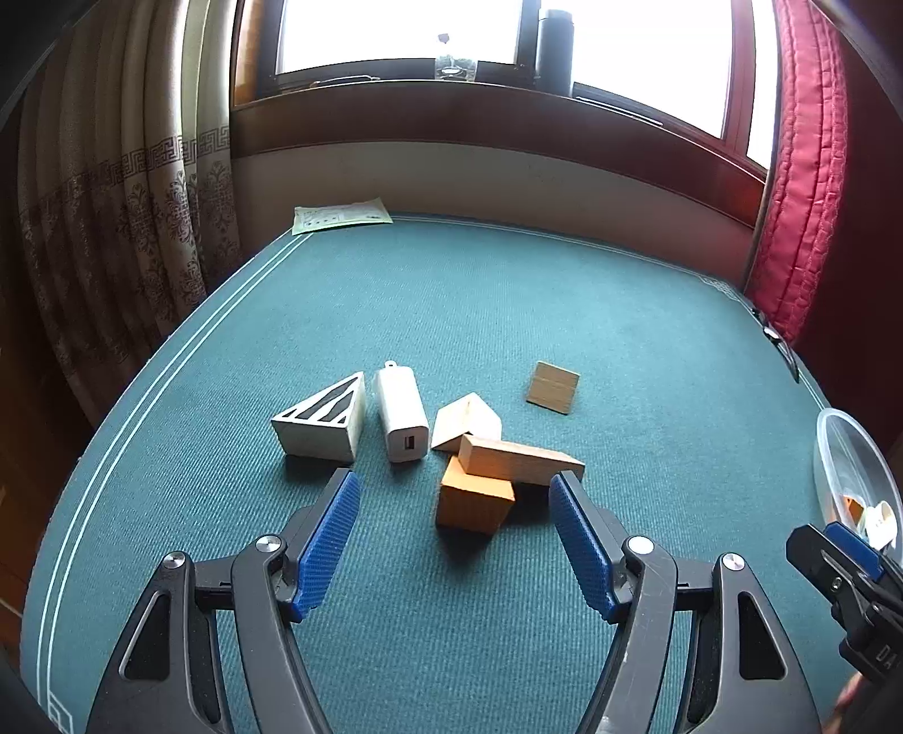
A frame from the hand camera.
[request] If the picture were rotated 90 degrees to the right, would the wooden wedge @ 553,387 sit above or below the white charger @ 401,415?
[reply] Below
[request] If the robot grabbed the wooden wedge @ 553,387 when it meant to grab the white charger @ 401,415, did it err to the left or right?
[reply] Right
